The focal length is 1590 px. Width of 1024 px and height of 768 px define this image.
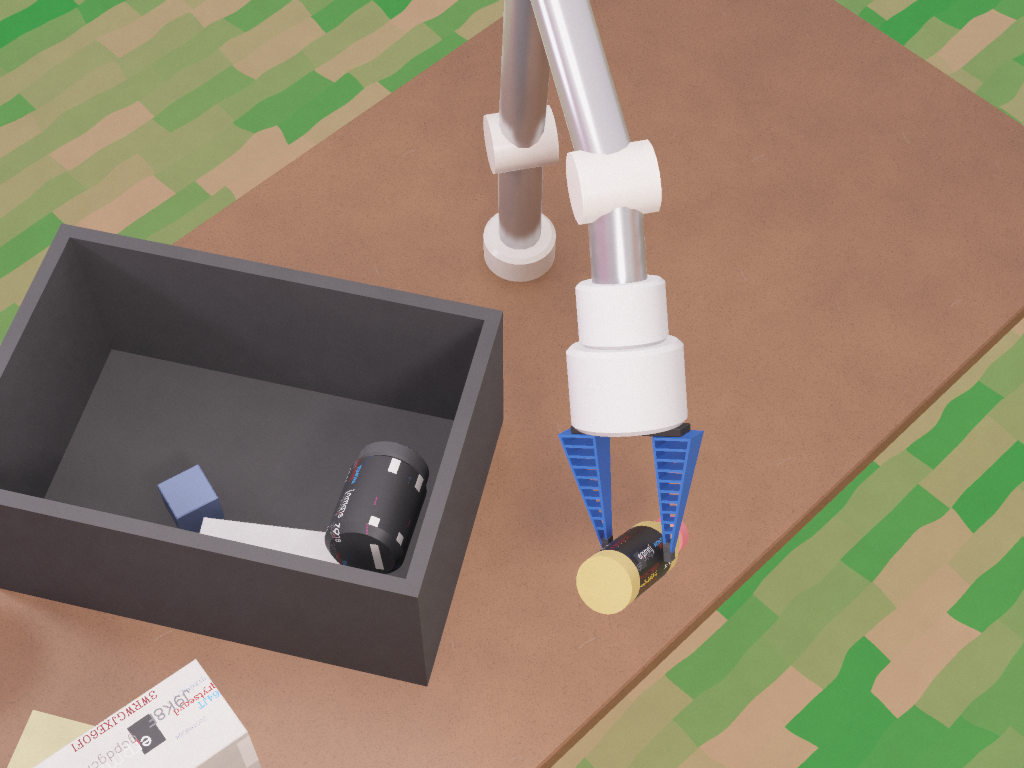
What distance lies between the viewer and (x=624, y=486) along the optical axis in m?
1.386

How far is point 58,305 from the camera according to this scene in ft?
4.341

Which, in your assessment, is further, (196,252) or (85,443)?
(85,443)

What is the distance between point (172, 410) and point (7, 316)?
1131 mm

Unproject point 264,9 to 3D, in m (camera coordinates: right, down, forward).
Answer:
(-0.437, -0.661, 2.800)

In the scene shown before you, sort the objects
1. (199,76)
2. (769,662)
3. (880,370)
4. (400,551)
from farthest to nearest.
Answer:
(199,76) > (769,662) > (880,370) > (400,551)

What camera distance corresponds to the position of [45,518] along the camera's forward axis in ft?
3.884

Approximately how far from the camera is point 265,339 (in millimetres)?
1379

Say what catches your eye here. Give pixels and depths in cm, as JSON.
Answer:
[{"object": "bottle", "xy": [626, 567], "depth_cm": 111.1}, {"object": "block", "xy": [190, 499], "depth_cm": 133.1}]

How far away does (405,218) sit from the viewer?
154.6 cm

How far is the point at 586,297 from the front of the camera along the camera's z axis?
1.117 metres

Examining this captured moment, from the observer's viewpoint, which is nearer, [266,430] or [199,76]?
[266,430]

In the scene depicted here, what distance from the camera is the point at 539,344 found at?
1.466m

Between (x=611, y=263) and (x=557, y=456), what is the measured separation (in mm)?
326

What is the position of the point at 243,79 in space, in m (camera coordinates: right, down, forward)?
(-0.459, -0.520, 2.710)

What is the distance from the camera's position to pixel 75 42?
9.041ft

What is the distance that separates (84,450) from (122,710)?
40.9 cm

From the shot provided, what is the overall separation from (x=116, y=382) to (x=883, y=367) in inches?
27.55
